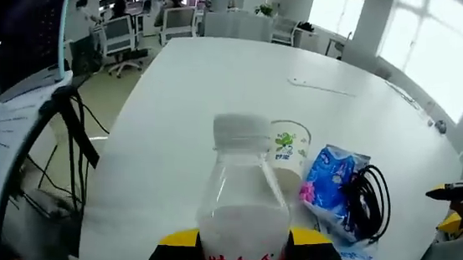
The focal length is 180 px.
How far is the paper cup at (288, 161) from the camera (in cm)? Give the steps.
Physical size: about 9.8 cm
Opposite edges: (286, 191), (291, 120)
Apparent size = sqrt((291 - 286)^2 + (191 - 120)^2) = 71 px
Depth = focal length * physical size / apparent size = 180 * 9.8 / 71 = 24.8 cm
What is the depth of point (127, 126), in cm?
27.4
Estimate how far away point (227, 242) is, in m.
0.078
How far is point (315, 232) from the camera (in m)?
0.093
